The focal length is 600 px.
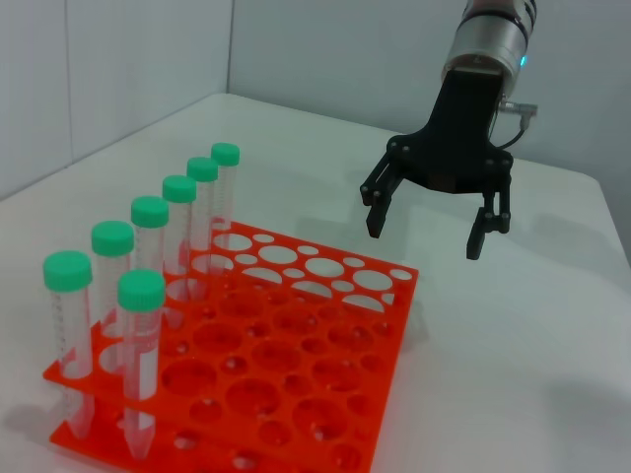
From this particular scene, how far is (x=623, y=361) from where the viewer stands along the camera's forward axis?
479 millimetres

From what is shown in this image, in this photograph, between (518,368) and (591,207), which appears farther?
(591,207)

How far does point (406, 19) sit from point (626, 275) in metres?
0.448

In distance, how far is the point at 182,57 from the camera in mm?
791

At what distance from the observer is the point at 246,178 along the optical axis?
0.675 metres

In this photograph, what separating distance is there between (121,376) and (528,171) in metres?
0.678

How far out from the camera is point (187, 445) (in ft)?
1.088

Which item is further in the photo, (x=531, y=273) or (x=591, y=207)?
(x=591, y=207)

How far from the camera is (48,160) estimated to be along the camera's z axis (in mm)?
598

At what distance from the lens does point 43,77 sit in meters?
0.554

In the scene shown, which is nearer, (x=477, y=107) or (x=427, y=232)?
(x=477, y=107)

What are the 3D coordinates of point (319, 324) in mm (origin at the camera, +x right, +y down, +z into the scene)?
(7, 54, 375)

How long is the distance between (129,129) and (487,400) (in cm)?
51.7

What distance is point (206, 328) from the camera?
360mm

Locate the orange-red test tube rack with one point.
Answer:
[394,296]

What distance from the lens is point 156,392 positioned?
30.7cm

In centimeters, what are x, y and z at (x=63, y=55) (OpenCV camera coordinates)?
(-23.1, -17.3, 57.1)

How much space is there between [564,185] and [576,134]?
87 millimetres
